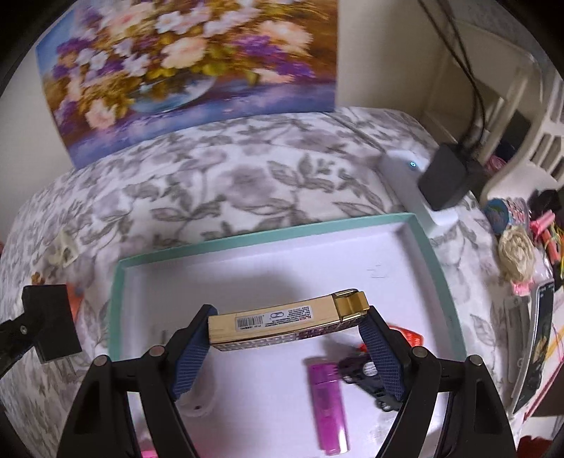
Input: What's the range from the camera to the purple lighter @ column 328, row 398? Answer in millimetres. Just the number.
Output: 128
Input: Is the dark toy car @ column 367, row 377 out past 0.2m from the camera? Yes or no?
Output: No.
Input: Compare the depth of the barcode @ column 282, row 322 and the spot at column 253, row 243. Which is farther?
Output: spot at column 253, row 243
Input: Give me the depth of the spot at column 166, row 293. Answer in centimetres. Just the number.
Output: 17.7
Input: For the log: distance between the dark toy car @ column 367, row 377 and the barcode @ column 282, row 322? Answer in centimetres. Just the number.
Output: 7.8
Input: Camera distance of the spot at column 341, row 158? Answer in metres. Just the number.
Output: 0.253
